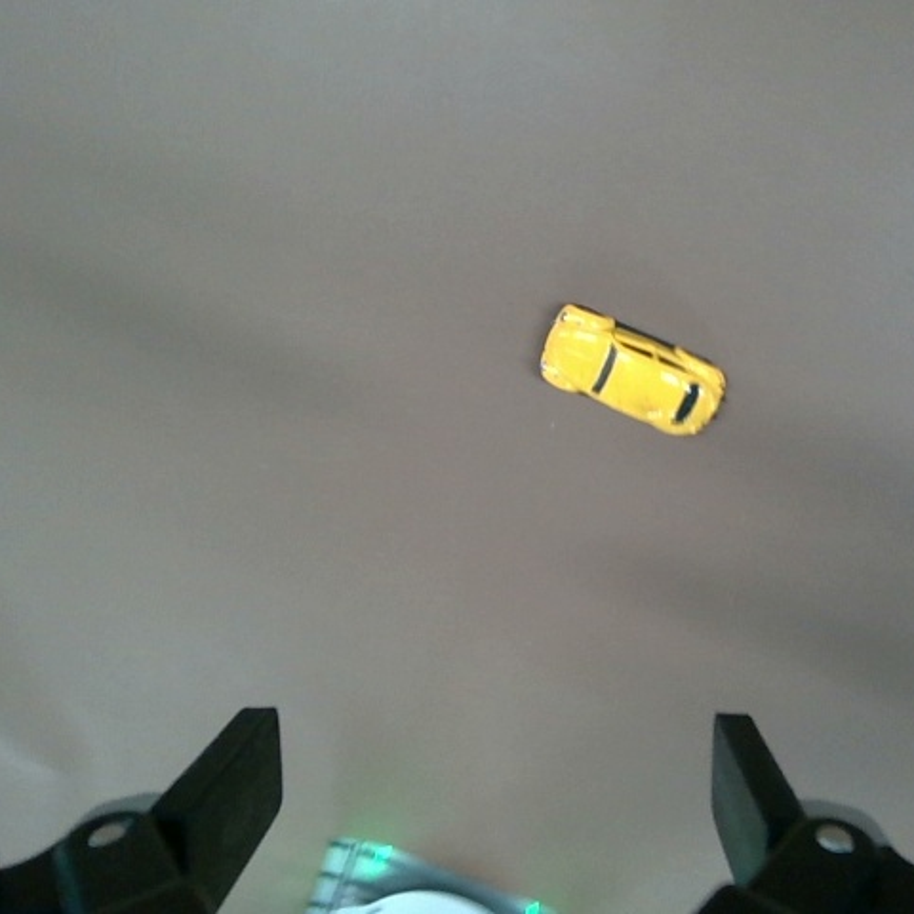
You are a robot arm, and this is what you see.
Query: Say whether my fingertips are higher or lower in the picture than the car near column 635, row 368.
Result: Lower
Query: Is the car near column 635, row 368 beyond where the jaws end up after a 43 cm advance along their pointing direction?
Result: No
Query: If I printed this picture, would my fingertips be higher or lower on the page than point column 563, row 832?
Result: Higher
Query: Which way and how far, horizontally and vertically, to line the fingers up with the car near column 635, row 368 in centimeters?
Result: Right: 5.9 cm, then up: 8.1 cm
